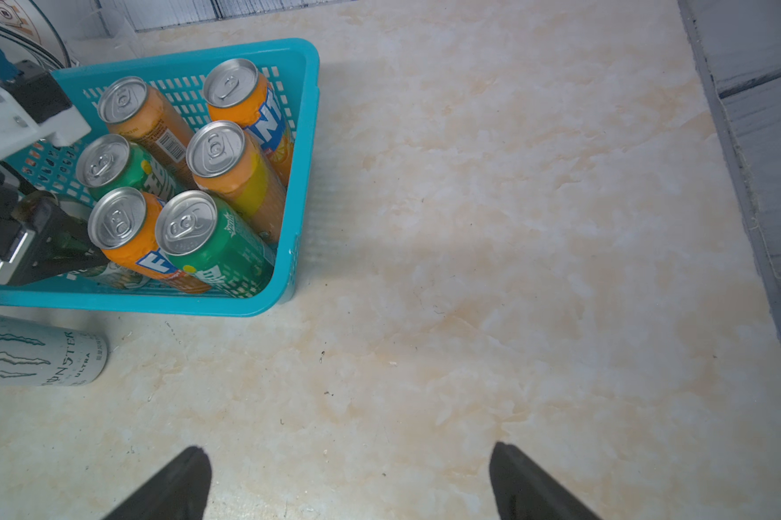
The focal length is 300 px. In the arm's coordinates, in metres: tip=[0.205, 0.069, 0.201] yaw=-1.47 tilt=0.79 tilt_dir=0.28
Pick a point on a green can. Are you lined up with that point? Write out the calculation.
Green can: at (208, 241)
Going straight down, the gripper lands at: (389, 407)
Error right in the image ≈ -0.127 m
Error up in the image ≈ 0.113 m
Image right, in the arm's axes = (cos(yaw), sin(yaw)) = (cos(-1.47), sin(-1.47)) = (0.101, -0.995)
Image up, in the arm's axes = (-sin(yaw), cos(yaw)) = (0.995, 0.101)
Move = error right * image right + error up * image up = -0.127 * (0.101, -0.995) + 0.113 * (0.995, 0.101) = (0.100, 0.138) m
New position = tip + move = (0.205, 0.069) + (0.100, 0.138) = (0.305, 0.207) m
Length of the move = sqrt(0.100^2 + 0.138^2) = 0.170 m
Lined up (within 0.02 m)? 0.170 >= 0.02, so no
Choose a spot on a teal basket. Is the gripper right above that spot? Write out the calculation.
Teal basket: at (284, 59)
Going straight down, the gripper lands at: (389, 407)
Error right in the image ≈ -0.088 m
Error up in the image ≈ 0.303 m
Image right, in the arm's axes = (cos(yaw), sin(yaw)) = (cos(-1.47), sin(-1.47)) = (0.101, -0.995)
Image up, in the arm's axes = (-sin(yaw), cos(yaw)) = (0.995, 0.101)
Move = error right * image right + error up * image up = -0.088 * (0.101, -0.995) + 0.303 * (0.995, 0.101) = (0.293, 0.118) m
New position = tip + move = (0.205, 0.069) + (0.293, 0.118) = (0.498, 0.187) m
Length of the move = sqrt(0.293^2 + 0.118^2) = 0.316 m
Lined up (within 0.02 m)? 0.316 >= 0.02, so no
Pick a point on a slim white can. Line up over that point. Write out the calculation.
Slim white can: at (46, 365)
Going straight down, the gripper lands at: (389, 407)
Error right in the image ≈ -0.326 m
Error up in the image ≈ 0.033 m
Image right, in the arm's axes = (cos(yaw), sin(yaw)) = (cos(-1.47), sin(-1.47)) = (0.101, -0.995)
Image up, in the arm's axes = (-sin(yaw), cos(yaw)) = (0.995, 0.101)
Move = error right * image right + error up * image up = -0.326 * (0.101, -0.995) + 0.033 * (0.995, 0.101) = (0.000, 0.328) m
New position = tip + move = (0.205, 0.069) + (0.000, 0.328) = (0.205, 0.397) m
Length of the move = sqrt(0.000^2 + 0.328^2) = 0.328 m
Lined up before moving (within 0.02 m)? 0.328 >= 0.02, so no
